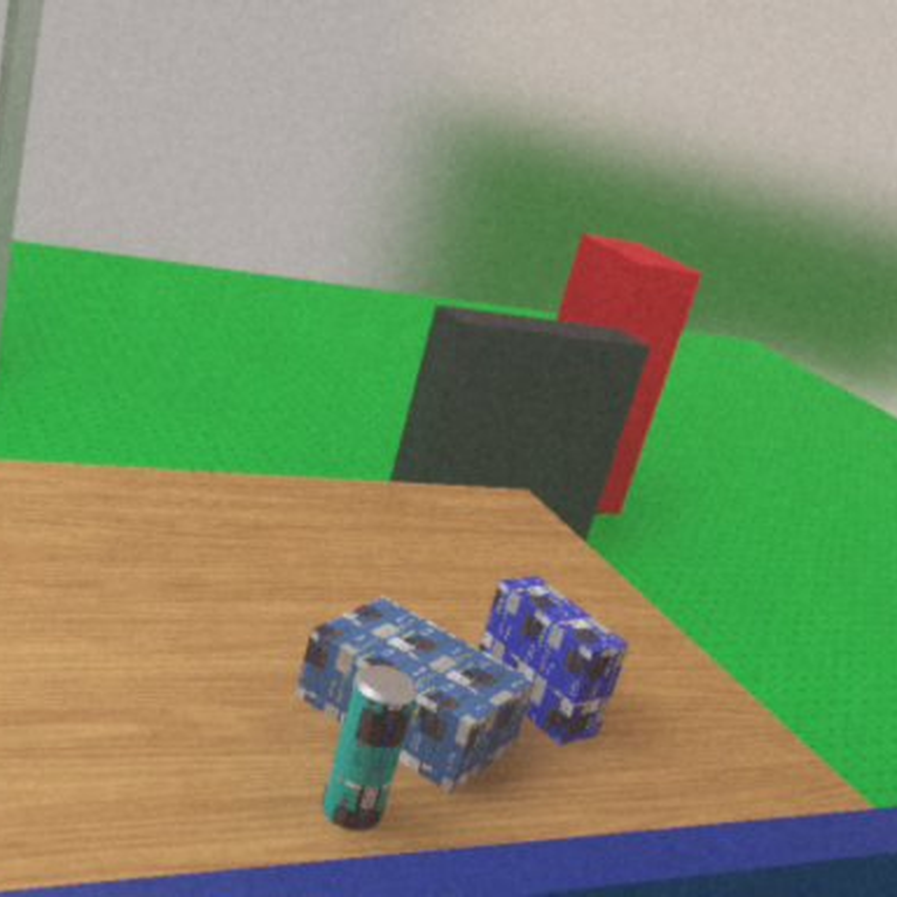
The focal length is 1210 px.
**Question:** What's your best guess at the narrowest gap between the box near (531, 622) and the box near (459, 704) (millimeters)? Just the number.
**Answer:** 48

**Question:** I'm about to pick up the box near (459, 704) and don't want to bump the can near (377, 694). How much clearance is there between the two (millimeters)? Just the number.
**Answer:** 71

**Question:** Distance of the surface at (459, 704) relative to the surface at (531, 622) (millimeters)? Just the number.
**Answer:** 174

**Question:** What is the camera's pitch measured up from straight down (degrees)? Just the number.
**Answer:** 71

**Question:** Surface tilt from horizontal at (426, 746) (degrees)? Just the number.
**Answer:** 90

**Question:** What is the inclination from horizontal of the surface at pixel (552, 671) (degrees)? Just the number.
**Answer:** 90

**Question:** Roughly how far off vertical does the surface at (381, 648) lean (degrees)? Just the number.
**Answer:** 90

